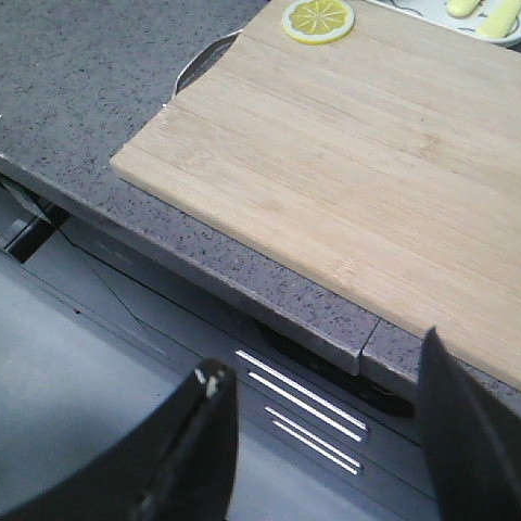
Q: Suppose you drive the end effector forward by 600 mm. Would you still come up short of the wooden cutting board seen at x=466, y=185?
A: No.
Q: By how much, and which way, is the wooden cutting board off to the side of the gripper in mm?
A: Right: 95 mm.
